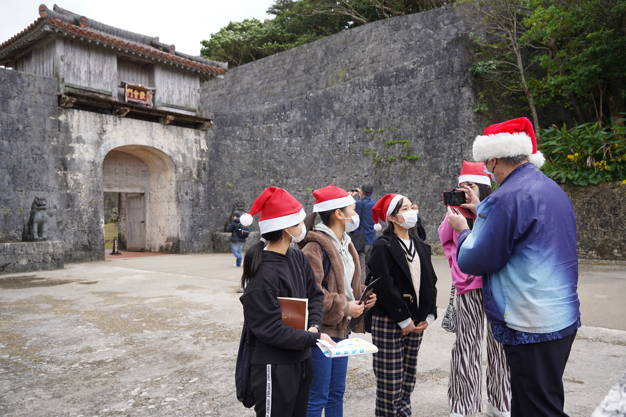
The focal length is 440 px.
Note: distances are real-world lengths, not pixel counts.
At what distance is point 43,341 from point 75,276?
5301 mm

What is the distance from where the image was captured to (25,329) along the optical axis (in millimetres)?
4895

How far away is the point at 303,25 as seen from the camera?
2264 cm

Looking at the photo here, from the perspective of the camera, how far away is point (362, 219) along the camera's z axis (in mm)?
6352

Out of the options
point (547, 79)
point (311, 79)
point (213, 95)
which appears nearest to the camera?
point (547, 79)

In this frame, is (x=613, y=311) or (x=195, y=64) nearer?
(x=613, y=311)

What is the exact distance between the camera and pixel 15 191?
11203mm

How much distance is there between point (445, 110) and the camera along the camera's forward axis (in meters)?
11.8

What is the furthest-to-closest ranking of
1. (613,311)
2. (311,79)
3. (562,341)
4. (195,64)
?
(311,79) → (195,64) → (613,311) → (562,341)

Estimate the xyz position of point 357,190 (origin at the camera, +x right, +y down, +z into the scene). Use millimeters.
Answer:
(670, -269, 6719)

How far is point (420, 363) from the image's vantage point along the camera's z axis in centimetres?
374

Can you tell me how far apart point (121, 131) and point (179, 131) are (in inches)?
78.0

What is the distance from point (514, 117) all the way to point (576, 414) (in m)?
10.6

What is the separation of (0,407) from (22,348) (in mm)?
1431

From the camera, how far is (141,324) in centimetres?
507

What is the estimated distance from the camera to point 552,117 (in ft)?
39.7

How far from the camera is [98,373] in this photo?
3.57m

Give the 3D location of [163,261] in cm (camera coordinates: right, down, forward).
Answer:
(-419, 147, 1241)

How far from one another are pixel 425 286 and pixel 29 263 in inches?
398

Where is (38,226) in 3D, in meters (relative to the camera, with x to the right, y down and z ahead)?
(-6.41, 0.43, 10.37)

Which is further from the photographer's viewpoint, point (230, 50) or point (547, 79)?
point (230, 50)

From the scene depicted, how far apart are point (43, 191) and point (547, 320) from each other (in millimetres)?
12772

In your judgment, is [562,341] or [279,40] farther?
[279,40]
